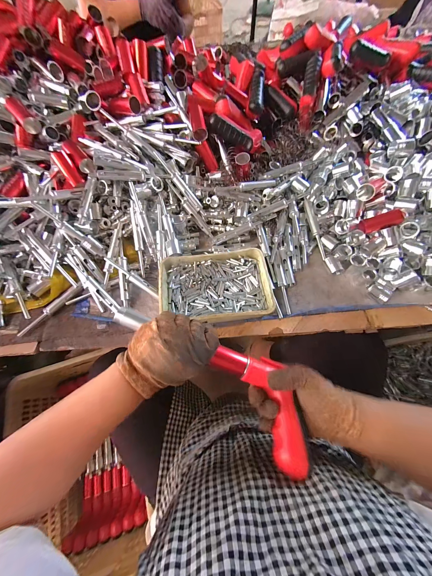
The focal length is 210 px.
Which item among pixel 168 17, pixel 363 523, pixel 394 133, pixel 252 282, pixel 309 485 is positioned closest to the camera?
pixel 363 523

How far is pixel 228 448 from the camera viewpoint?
1.030ft

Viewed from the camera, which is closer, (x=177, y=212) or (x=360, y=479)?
(x=360, y=479)

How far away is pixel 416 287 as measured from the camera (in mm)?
405

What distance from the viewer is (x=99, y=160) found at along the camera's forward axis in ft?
1.33

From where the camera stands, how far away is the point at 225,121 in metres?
0.44

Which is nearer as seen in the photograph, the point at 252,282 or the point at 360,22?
the point at 252,282

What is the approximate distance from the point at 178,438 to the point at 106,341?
0.26m

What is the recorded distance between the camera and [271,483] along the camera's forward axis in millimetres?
235

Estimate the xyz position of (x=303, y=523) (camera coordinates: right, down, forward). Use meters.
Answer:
(0.083, 0.221, 0.201)

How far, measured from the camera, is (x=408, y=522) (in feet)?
0.65

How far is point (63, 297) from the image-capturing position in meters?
0.42

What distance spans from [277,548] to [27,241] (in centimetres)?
57.4

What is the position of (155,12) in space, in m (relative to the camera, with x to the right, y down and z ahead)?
(-0.218, -0.998, 0.775)

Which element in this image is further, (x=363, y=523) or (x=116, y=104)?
(x=116, y=104)

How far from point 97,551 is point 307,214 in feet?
3.51

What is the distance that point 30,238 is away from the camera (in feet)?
1.34

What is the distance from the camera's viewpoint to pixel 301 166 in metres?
0.48

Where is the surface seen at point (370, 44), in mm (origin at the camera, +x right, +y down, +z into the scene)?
(373, -585, 515)

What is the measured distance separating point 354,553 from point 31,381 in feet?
2.61

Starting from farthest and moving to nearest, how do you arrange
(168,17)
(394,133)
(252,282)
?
(168,17), (394,133), (252,282)

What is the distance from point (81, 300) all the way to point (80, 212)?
171 millimetres

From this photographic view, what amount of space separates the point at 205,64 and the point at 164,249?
40.3 cm
